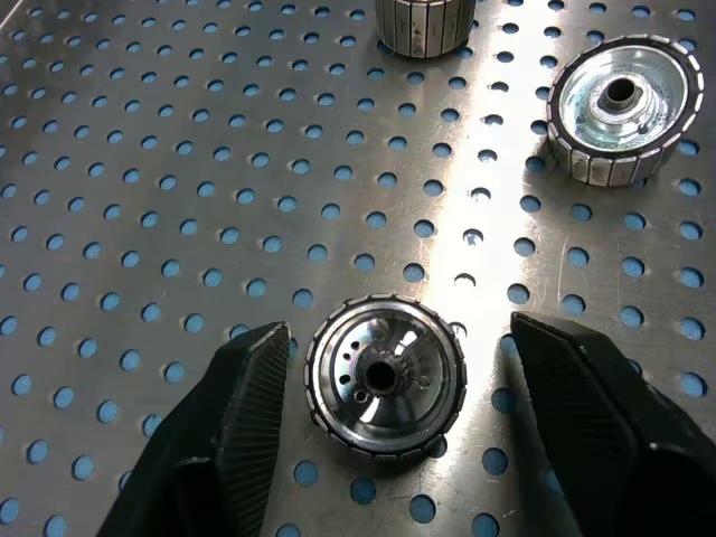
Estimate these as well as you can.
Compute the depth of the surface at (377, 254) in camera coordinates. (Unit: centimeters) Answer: 13.3 cm
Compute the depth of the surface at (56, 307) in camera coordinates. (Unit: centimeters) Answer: 14.0 cm
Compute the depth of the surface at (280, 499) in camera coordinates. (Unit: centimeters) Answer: 10.7 cm
